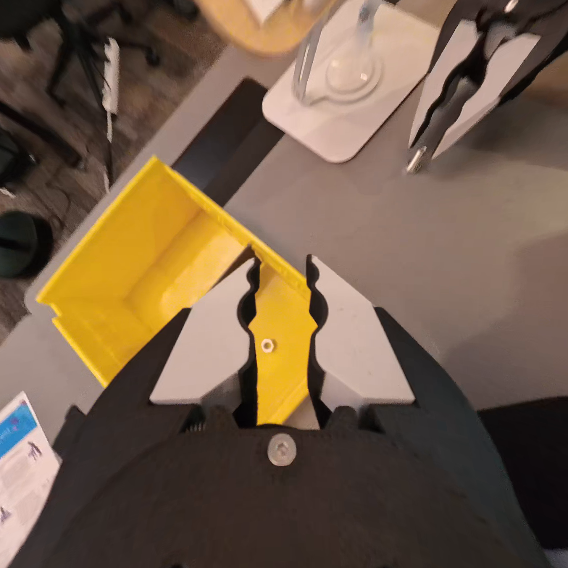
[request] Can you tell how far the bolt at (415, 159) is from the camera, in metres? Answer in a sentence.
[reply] From where the picture was taken, the bolt at (415, 159) is about 0.291 metres away.
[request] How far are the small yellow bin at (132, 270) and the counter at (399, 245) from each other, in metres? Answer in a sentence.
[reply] The direct distance between the small yellow bin at (132, 270) and the counter at (399, 245) works out to 0.366 metres.
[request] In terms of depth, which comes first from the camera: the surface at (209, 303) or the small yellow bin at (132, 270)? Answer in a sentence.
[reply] Weighing the surface at (209, 303) against the small yellow bin at (132, 270) for camera distance, the nearer is the surface at (209, 303).
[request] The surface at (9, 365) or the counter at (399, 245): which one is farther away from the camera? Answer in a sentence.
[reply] From the camera's viewpoint, the farther of the surface at (9, 365) and the counter at (399, 245) is the surface at (9, 365).
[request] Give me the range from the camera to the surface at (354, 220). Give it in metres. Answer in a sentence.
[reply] The surface at (354, 220) lies at roughly 0.317 metres from the camera.
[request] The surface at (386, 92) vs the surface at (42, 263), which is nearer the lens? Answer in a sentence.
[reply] Of the surface at (42, 263) and the surface at (386, 92), the one nearer the lens is the surface at (386, 92).
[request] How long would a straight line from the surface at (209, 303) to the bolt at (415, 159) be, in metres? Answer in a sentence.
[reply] The estimated distance from the bolt at (415, 159) to the surface at (209, 303) is 0.316 metres.
